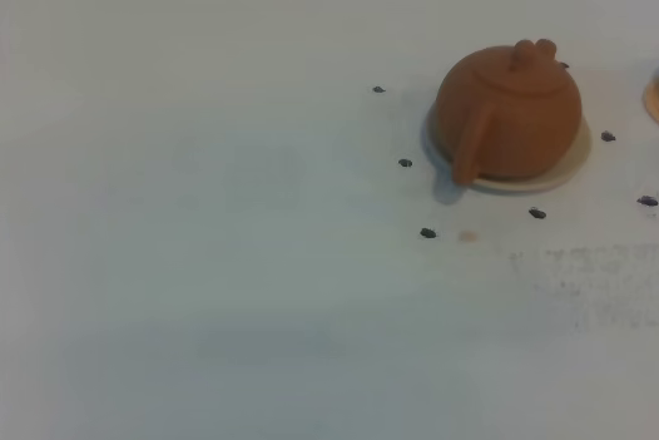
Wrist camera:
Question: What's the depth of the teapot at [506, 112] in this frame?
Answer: 43.1 centimetres or so.

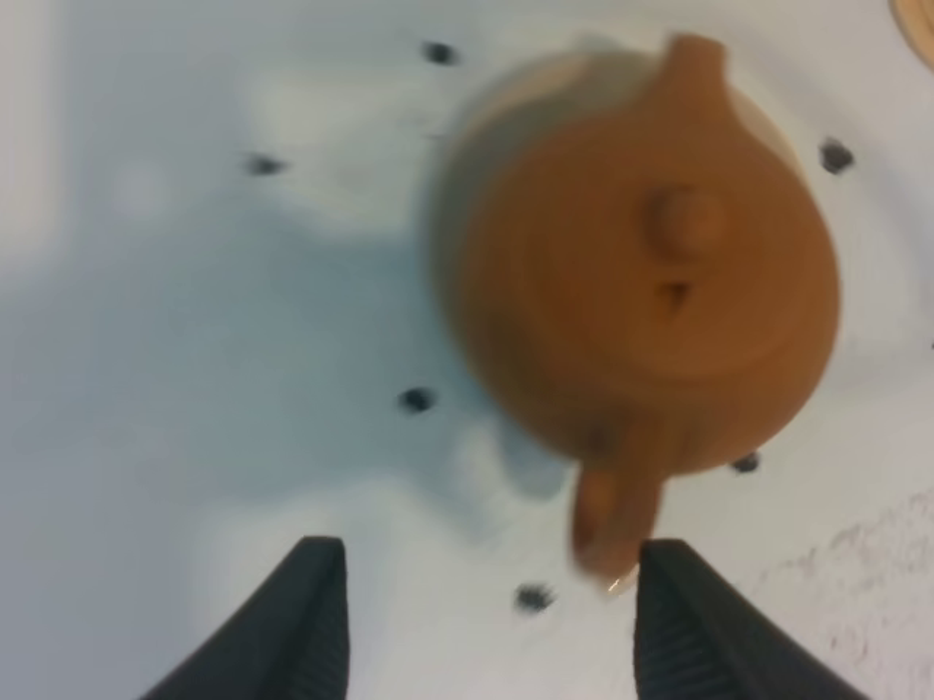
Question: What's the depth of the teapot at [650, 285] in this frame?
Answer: 17.2 centimetres or so.

